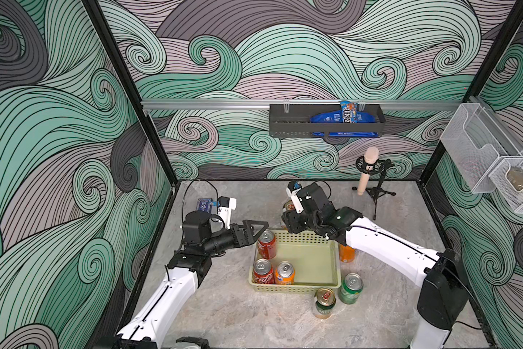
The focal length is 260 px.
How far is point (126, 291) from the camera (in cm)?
91.6
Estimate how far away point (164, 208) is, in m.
1.192
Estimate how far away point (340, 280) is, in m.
0.832
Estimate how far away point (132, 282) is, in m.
0.951
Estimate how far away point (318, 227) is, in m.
0.632
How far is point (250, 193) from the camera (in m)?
1.199
